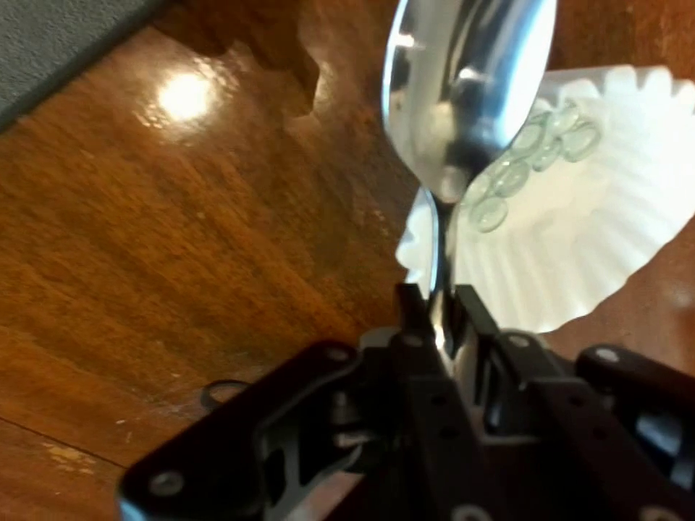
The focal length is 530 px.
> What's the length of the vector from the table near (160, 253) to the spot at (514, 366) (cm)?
Approximately 16.6 centimeters.
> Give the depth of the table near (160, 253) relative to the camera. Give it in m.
The camera is 0.230 meters from the table near (160, 253).
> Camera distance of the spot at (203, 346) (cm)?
I'd say 27.5 centimeters.
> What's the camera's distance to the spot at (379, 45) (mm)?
Depth: 203 millimeters.
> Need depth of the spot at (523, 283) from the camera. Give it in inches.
Close to 11.4 inches.
